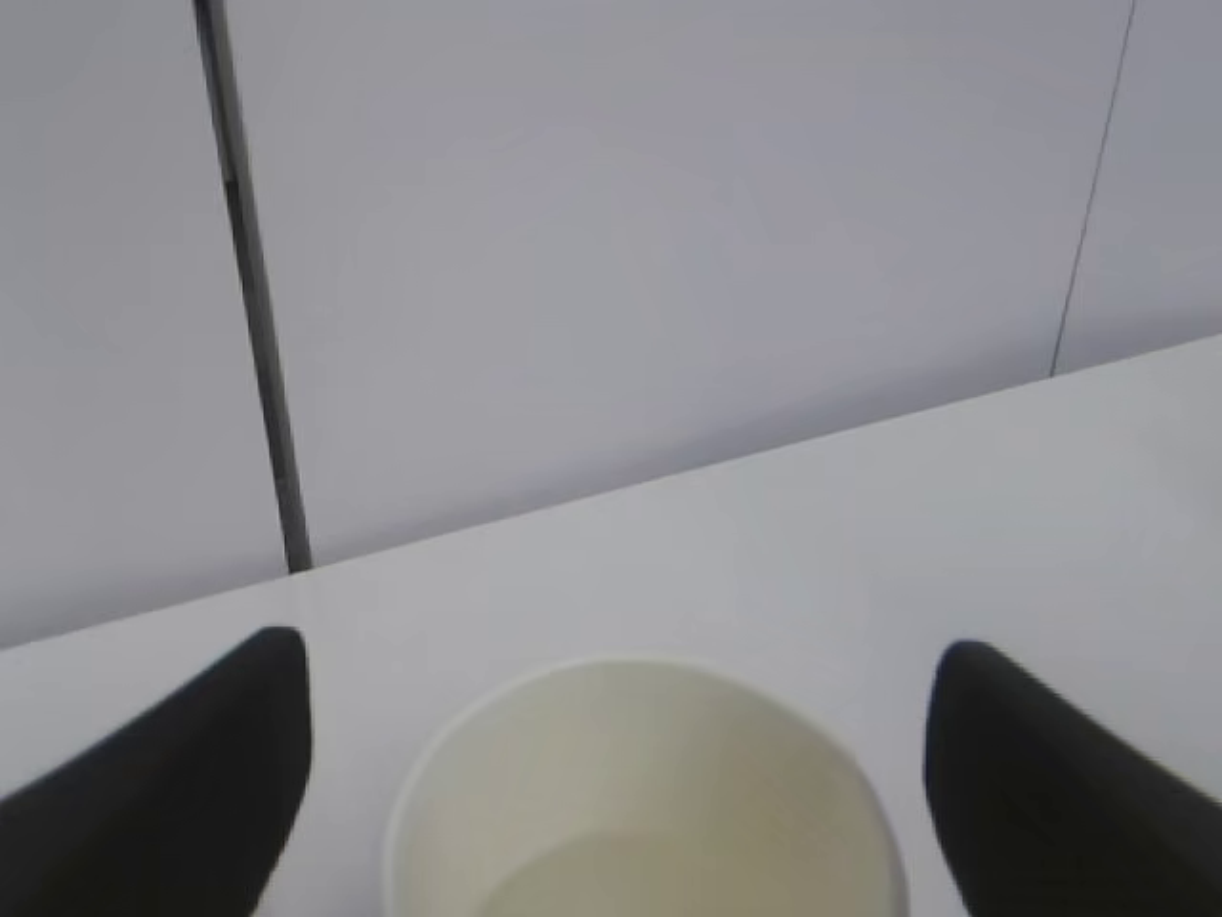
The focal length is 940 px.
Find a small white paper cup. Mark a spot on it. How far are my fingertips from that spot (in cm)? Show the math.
Where the fingertips would meet: pixel (632, 705), depth ≈ 12.0 cm
Small white paper cup: pixel (646, 803), depth ≈ 17.9 cm
Forward = object depth - fingertip depth = 17.9 - 12.0 = 5.9 cm
Right of the fingertips ≈ 0.4 cm
Down from the fingertips ≈ 3.6 cm
Straight-line distance = √(forward² + right² + down²) = √(5.9² + 0.4² + 3.6²) = 6.9 cm
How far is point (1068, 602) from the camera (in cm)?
32.3
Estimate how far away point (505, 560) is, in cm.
34.4
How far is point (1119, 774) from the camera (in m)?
0.087
